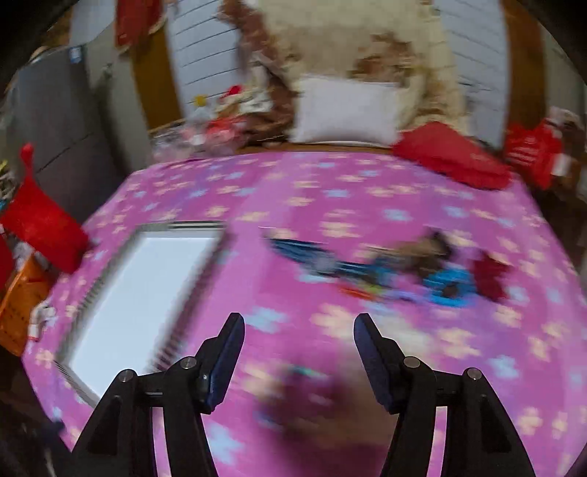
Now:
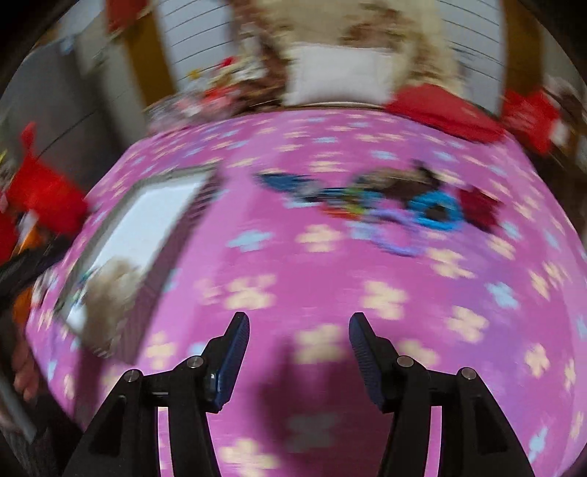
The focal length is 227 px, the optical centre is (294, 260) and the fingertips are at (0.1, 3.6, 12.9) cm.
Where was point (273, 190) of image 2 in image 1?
[286, 257]
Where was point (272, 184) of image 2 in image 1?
[284, 250]
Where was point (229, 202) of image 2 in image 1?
[239, 267]
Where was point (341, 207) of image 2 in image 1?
[356, 285]
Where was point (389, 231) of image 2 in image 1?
[402, 312]
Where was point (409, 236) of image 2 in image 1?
[421, 317]
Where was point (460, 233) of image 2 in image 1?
[469, 309]
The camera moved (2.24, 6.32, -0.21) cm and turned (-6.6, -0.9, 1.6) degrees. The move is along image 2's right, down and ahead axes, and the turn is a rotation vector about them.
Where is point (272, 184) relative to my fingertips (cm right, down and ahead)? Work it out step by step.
In image 1: (284, 250)
Lens distortion: too large to triangulate
Depth ≈ 32.1 cm
Right of the camera ≈ -3.3 cm
Down from the camera ≈ -11.3 cm
Offset = (right, down, depth) − fingertips = (-3.3, -11.3, 32.1) − (0.1, 3.6, 12.9) = (-3.4, -14.9, 19.2) cm
Between the fingers? no
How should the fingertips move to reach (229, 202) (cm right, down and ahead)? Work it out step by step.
In image 1: (239, 267)
Lens distortion: too large to triangulate
Depth ≈ 32.0 cm
Right of the camera ≈ -9.7 cm
Down from the camera ≈ -8.6 cm
Offset = (right, down, depth) − fingertips = (-9.7, -8.6, 32.0) − (0.1, 3.6, 12.9) = (-9.8, -12.2, 19.1) cm
Between the fingers? no
